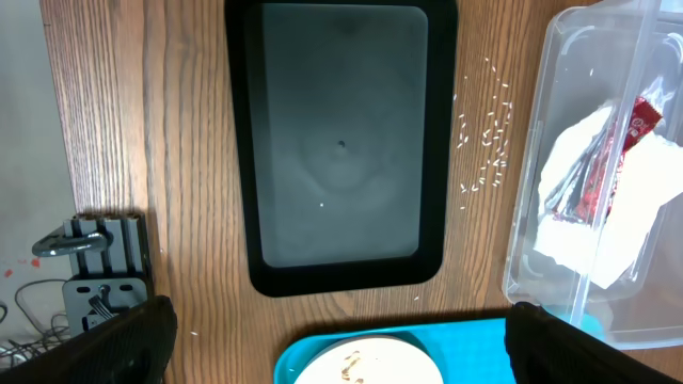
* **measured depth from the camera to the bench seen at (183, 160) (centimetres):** 31.7
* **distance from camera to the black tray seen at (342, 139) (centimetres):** 33.4
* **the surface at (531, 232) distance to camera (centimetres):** 37.9
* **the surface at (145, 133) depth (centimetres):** 30.6
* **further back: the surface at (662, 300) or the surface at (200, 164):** surface at (662, 300)
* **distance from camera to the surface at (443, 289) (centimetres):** 39.8
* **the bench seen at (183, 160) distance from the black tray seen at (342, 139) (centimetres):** 14.8
